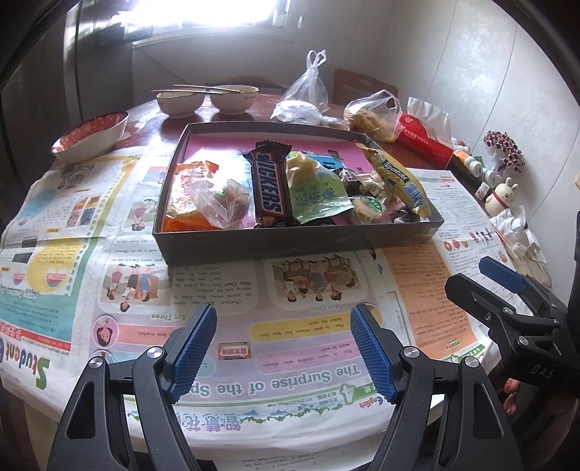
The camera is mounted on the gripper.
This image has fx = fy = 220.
Q: Range to the spot at pixel (272, 178)? Answer in a sentence.
A: The spot at pixel (272, 178) has a depth from the camera of 17 centimetres.
Q: Could you estimate how far the spot at pixel (140, 263) is from the camera? Answer in a sentence.
A: The depth of the spot at pixel (140, 263) is 17 centimetres.
Q: What distance is the spot at pixel (117, 157) from the camera at? Answer in a sentence.
A: In this image, the depth of the spot at pixel (117, 157) is roughly 26 centimetres.
Q: How far is the spot at pixel (383, 173) from me, looking through this camera? Answer in a sentence.
A: The spot at pixel (383, 173) lies at roughly 23 centimetres from the camera.
Q: Who's farther from the camera here, the spot at pixel (331, 330) or the spot at pixel (464, 213)? Answer in a sentence.
A: Comparing the spot at pixel (464, 213) and the spot at pixel (331, 330), the more distant object is the spot at pixel (464, 213).
Q: i need the depth for the spot at pixel (435, 222)
Answer in a sentence.
A: Along the camera's viewing axis, the spot at pixel (435, 222) is 21 centimetres out.
